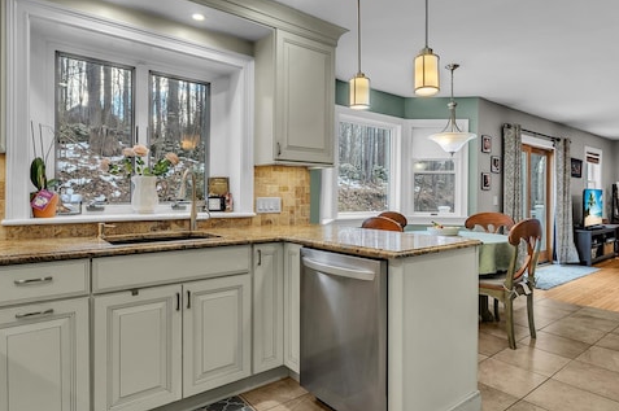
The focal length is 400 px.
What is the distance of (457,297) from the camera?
6.40 ft

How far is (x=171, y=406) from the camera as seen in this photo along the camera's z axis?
218 centimetres

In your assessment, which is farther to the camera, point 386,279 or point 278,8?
point 278,8

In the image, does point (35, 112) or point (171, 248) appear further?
point (35, 112)

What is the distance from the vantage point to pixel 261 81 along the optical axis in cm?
305

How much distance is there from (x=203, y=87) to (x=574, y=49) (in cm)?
329

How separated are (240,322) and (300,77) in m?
1.81

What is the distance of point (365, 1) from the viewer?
2.73 m

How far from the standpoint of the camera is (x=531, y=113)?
5985 mm

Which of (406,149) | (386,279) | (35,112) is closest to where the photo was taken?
(386,279)

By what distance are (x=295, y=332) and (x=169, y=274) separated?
2.63 ft

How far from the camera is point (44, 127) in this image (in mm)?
2573

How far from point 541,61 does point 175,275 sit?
383 centimetres

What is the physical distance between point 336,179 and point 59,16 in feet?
8.74

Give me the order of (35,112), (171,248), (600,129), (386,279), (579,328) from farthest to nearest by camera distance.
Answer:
(600,129) > (579,328) > (35,112) > (171,248) > (386,279)

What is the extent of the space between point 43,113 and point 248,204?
139 cm

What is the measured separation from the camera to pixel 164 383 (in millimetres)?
2098

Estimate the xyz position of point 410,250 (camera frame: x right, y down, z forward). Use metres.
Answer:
(0.44, 0.19, 1.70)

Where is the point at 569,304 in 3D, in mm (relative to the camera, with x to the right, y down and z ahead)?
(2831, 1074, 4166)

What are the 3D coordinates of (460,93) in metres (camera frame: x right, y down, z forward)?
(1.92, -1.42, 4.94)

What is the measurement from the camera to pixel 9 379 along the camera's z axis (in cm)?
174

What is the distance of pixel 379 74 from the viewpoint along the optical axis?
14.0 ft
